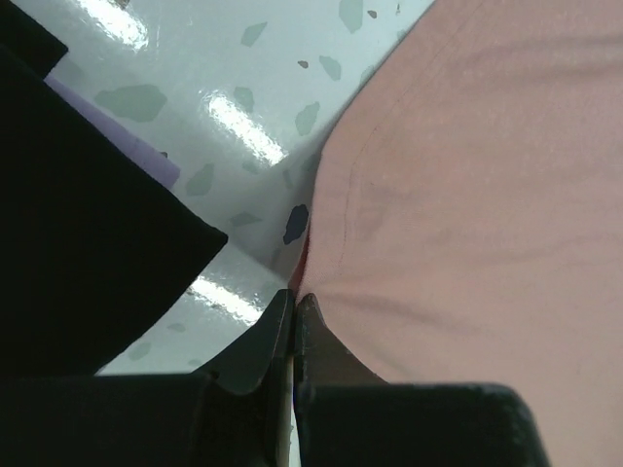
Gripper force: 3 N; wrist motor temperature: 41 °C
Tell me the distance between the camera and point x=60, y=248. Report lengths in cm. Number only. -> 10.7
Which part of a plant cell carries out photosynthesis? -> The chloroplast
What's the 3D distance point x=228, y=220 to the pink cloth at x=467, y=195? Report lengths in cm. Number only. -> 14.0
How far into the scene is the pink cloth at x=467, y=195, counting from the camera? Report lengths in cm. Number only. -> 22.4
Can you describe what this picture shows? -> A dark gripper is at the edge of a pale pink cloth lying on a shiny, speckled light surface, with a black item and a bit of purple at the left.
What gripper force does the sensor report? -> The gripper force is 3 N.
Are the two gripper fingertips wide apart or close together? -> The fingertips are close together.
